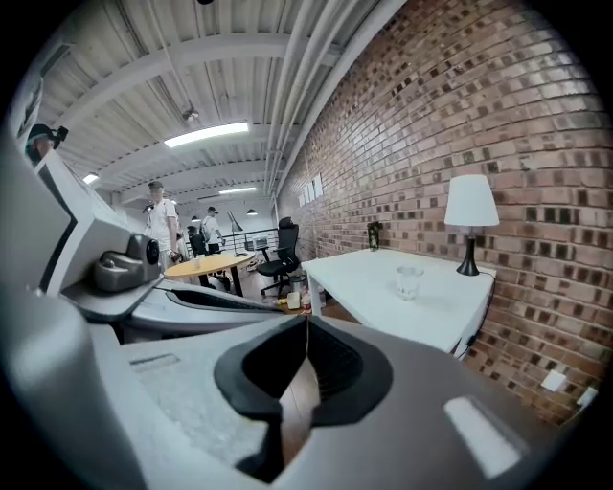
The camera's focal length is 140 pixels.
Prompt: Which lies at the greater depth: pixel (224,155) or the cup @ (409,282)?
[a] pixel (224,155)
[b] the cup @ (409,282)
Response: a

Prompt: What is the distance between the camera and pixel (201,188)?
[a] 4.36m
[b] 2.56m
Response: a

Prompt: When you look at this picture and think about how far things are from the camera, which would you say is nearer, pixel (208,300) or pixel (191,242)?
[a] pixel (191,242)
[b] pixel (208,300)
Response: b

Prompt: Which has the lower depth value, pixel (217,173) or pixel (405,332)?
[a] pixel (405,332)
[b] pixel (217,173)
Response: a

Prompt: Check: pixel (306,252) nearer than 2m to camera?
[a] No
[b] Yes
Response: a

